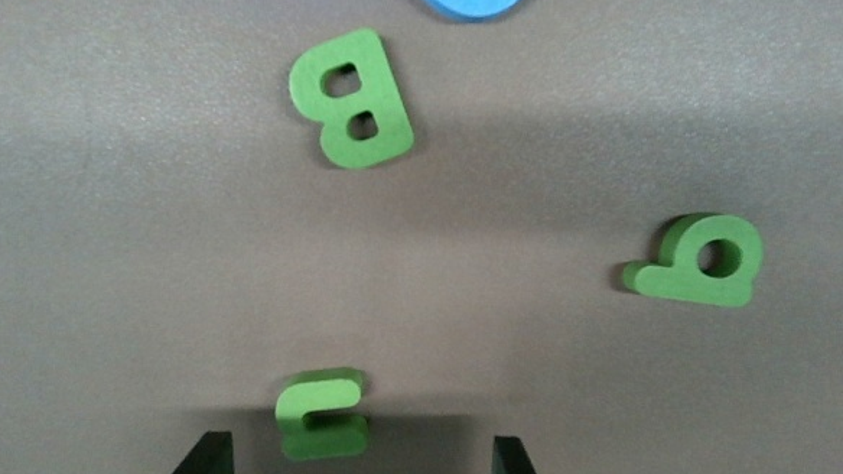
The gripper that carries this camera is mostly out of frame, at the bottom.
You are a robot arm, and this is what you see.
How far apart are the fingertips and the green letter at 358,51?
Distance is 0.12 m.
